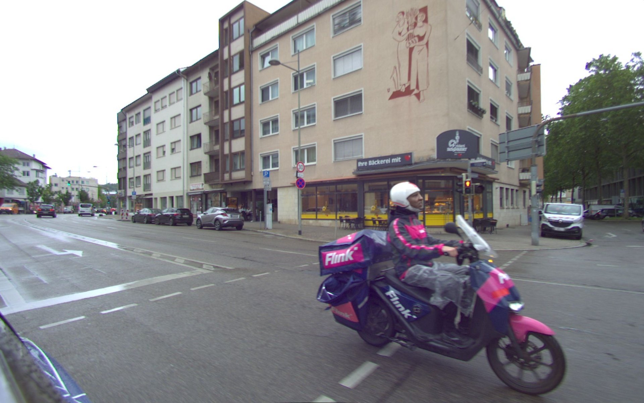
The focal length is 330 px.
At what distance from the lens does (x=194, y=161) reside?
36.1 metres

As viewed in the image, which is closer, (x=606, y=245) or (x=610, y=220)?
(x=606, y=245)

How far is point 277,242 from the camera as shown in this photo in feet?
48.0

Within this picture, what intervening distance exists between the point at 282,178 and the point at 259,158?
3474 millimetres

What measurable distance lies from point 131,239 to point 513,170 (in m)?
28.0

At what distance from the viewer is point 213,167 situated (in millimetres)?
34256

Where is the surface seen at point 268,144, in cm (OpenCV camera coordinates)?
(-397, -449, 2752)

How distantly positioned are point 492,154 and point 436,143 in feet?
33.2

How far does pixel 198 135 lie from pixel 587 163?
62.6 metres

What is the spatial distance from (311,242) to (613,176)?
256 ft

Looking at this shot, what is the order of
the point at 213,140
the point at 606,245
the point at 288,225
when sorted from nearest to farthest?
the point at 606,245 → the point at 288,225 → the point at 213,140

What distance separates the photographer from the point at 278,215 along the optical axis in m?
26.7

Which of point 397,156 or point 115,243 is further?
point 397,156

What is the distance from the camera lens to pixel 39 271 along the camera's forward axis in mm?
7587

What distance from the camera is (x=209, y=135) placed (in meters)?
34.2

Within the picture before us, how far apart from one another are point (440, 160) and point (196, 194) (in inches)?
1045

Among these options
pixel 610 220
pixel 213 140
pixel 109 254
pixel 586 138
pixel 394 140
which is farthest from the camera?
pixel 586 138

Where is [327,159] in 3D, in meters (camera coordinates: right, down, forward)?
(0.74, -2.75, 23.13)

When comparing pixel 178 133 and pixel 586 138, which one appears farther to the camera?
pixel 586 138

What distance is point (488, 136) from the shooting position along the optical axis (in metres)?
22.9

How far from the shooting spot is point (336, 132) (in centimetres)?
2263

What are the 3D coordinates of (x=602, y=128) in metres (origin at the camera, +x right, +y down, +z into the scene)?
(32.11, -7.84, 37.64)

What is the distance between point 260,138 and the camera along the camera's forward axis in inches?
1113
